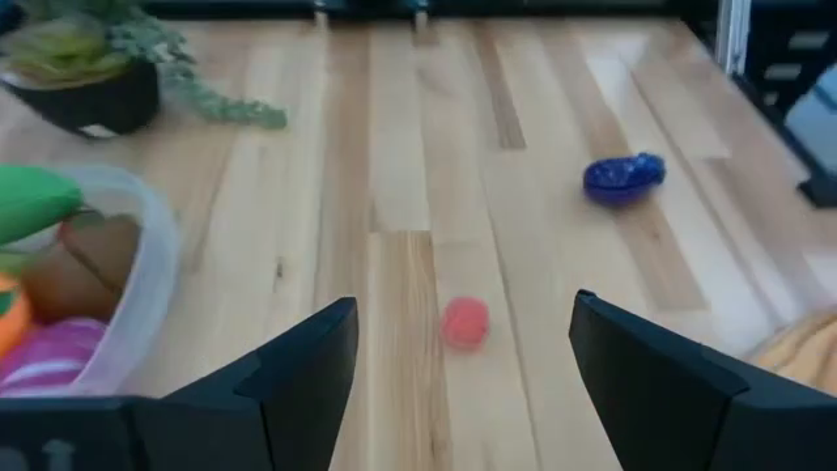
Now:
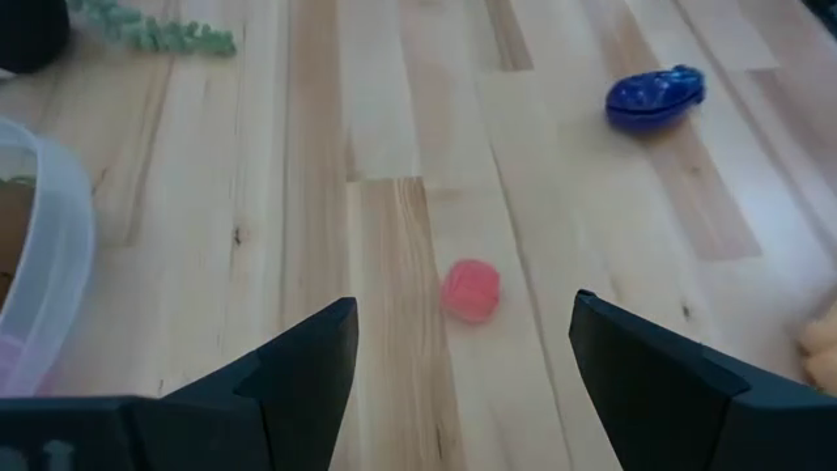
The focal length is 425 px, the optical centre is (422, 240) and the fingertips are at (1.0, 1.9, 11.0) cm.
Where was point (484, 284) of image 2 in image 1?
[475, 318]
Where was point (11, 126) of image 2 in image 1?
[124, 174]
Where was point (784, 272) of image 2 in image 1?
[726, 324]
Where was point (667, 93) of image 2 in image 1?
[632, 175]
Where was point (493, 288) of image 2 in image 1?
[483, 321]
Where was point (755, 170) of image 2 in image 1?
[705, 238]
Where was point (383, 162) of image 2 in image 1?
[400, 218]
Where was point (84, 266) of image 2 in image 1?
[168, 283]
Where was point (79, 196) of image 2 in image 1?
[165, 229]
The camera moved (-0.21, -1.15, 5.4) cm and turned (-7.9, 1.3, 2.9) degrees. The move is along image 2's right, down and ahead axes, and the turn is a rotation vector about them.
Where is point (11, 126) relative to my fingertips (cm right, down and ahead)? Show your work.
Same point in image 1: (124, 174)
Lens distortion: small
With the camera's turn undone = (124, 174) rotated by (7.9, -1.3, -2.9) degrees = (96, 127)
Shift in x = 96 − 11 = 85 px
Pixels from centre = 96 − 422 = -326 px
Depth = (focal length × move right − pixels from centre × move ahead) / shift = (425 × (-0.21) − (-326) × 5.4) / 85 = (-89.25 − (-1760.4)) / 85 = 1671.15 / 85 = 19.7 cm
Right of the camera ≈ -19.3 cm
Down from the camera ≈ -5.3 cm
From the fingertips = (right, down, depth) − fingertips = (-19.3, -5.3, 19.7) − (1.0, 1.9, 11.0) = (-20.3, -7.2, 8.7) cm
Between the fingers? no
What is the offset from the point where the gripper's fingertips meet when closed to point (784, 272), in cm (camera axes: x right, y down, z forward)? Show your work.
Same point in image 1: (726, 324)
Lens distortion: small
With the camera's turn undone = (726, 324) rotated by (7.9, -1.3, -2.9) degrees = (710, 249)
Shift in x = 710 − 784 = -74 px
Pixels from centre = 710 − 422 = 288 px
Depth = (focal length × move right − pixels from centre × move ahead) / shift = (425 × (-0.21) − 288 × 5.4) / (-74) = (-89.25 − 1555.2) / (-74) = -1644.45 / (-74) = 22.2 cm
Right of the camera ≈ 19.1 cm
Down from the camera ≈ 1.7 cm
From the fingertips = (right, down, depth) − fingertips = (19.1, 1.7, 22.2) − (1.0, 1.9, 11.0) = (18.1, -0.2, 11.2) cm
Between the fingers? no
